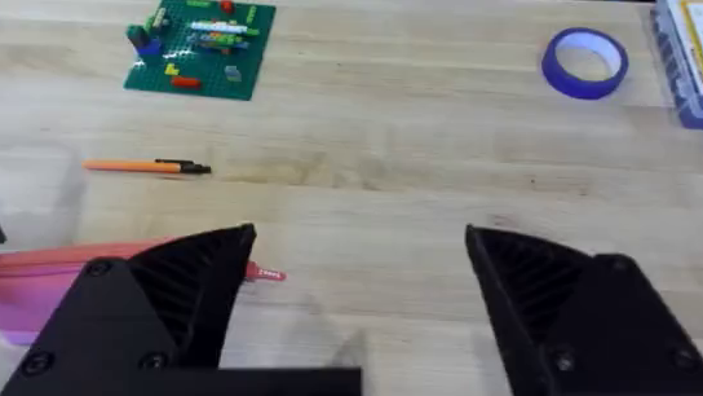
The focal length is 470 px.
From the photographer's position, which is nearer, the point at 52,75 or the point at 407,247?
the point at 407,247

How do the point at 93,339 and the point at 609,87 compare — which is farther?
the point at 609,87

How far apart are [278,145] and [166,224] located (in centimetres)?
15.1

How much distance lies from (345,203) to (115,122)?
297 mm

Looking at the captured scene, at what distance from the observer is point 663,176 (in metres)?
0.525

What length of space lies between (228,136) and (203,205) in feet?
0.297

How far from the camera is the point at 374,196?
52.1 cm

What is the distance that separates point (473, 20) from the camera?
0.633m

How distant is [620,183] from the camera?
0.523 metres

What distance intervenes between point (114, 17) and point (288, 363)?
52.1cm

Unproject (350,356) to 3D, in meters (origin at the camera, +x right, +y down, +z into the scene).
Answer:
(-0.001, 0.150, 0.448)

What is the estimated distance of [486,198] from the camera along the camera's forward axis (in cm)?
51.7

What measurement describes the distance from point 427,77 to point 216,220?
0.309m

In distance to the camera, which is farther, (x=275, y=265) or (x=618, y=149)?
(x=618, y=149)

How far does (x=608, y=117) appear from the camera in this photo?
0.561 m

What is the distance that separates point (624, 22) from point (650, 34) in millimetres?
36

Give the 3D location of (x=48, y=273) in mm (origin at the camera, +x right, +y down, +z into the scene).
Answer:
(-251, 63, 393)

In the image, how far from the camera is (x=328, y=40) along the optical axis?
621 mm

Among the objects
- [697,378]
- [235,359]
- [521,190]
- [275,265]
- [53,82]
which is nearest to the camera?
[697,378]

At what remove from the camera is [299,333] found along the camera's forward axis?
45.8 cm

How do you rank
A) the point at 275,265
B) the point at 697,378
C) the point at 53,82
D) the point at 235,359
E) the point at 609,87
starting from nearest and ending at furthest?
the point at 697,378 → the point at 235,359 → the point at 275,265 → the point at 609,87 → the point at 53,82

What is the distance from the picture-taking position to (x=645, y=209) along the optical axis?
0.509m

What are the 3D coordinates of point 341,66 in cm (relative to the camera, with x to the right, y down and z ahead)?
(-1.2, -16.8, 60.2)
